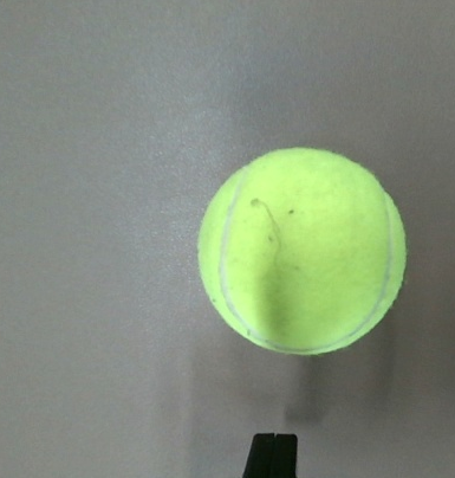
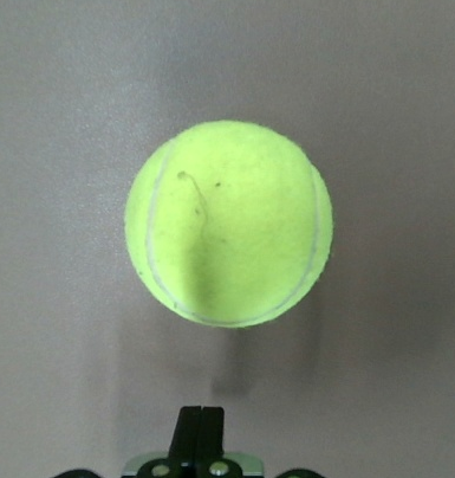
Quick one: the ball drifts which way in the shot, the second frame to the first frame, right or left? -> Right
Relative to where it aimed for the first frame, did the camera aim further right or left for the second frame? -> Right
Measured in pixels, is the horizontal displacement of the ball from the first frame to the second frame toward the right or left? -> Left
